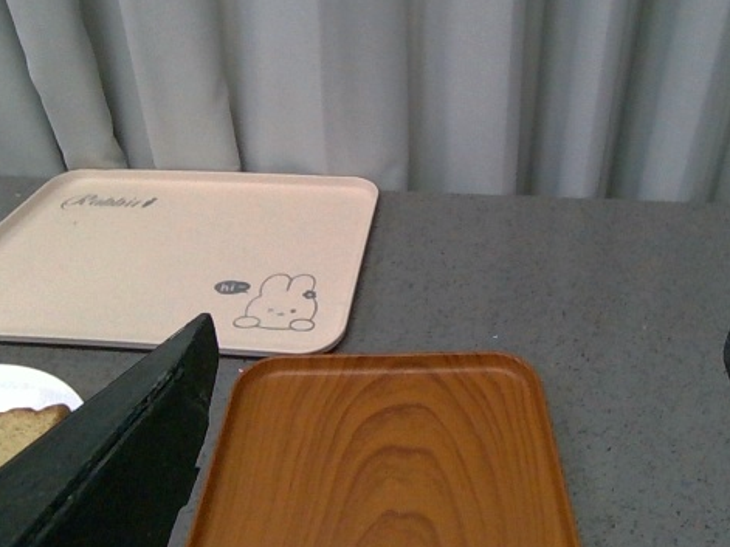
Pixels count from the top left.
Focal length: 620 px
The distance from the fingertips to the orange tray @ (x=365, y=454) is 34cm.
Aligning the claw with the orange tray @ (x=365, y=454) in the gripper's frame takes 4cm to the left and 28cm down.
